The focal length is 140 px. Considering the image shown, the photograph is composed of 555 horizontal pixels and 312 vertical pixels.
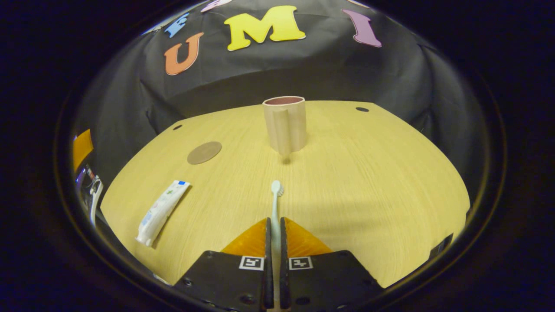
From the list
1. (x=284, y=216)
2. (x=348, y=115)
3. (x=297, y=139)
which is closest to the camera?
(x=284, y=216)

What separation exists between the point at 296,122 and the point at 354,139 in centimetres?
13.8

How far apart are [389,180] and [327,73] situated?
1.799 feet

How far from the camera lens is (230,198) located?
0.560ft

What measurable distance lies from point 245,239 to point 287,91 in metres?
0.620

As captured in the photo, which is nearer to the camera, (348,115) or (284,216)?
(284,216)

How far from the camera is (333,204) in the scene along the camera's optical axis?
0.483 feet

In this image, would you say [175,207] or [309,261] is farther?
[175,207]

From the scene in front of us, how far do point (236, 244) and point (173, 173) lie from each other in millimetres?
241

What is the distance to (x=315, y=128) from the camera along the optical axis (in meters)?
0.318

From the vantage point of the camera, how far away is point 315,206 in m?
0.149

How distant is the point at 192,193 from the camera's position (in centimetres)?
18.2

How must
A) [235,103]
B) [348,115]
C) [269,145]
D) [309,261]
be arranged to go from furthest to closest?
[235,103] → [348,115] → [269,145] → [309,261]

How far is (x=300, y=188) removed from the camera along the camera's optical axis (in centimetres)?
17.5

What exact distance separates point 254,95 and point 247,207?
0.581 metres

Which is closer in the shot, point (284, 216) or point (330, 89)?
point (284, 216)

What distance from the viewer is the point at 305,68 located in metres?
0.452

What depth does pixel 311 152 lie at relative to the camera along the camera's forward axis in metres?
0.238

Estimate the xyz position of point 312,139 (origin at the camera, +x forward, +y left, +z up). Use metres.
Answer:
(0.274, -0.069, 0.048)

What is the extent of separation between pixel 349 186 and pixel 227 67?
0.683 meters

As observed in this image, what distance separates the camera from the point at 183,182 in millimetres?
192

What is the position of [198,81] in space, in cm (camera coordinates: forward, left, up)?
(49.7, 40.5, 44.9)

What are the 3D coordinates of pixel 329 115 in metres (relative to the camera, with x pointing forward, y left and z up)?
(0.386, -0.156, 0.155)
